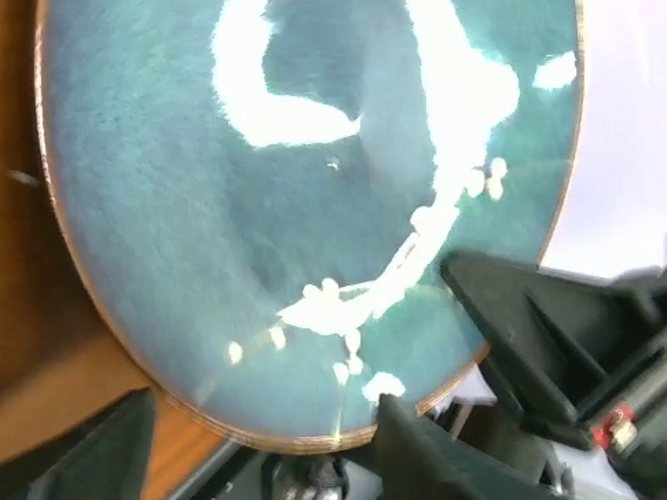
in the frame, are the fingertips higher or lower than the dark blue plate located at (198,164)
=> Lower.
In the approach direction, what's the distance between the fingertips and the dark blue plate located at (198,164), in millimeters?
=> 60mm.
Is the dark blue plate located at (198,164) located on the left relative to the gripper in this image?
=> Yes.
